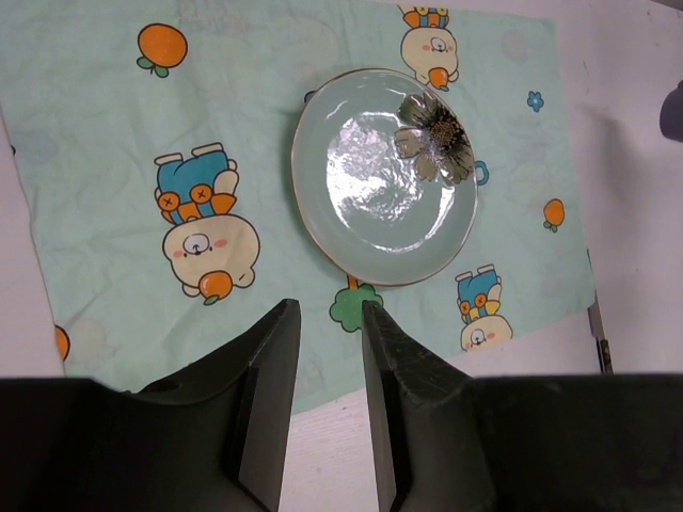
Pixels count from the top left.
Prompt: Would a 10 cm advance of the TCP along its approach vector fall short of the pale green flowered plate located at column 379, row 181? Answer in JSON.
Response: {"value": true}

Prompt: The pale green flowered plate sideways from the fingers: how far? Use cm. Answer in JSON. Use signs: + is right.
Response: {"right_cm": 4}

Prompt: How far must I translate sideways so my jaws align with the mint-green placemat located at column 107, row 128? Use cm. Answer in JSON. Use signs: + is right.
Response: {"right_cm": -16}

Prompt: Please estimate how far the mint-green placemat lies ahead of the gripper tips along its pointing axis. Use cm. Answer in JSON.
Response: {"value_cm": 18}

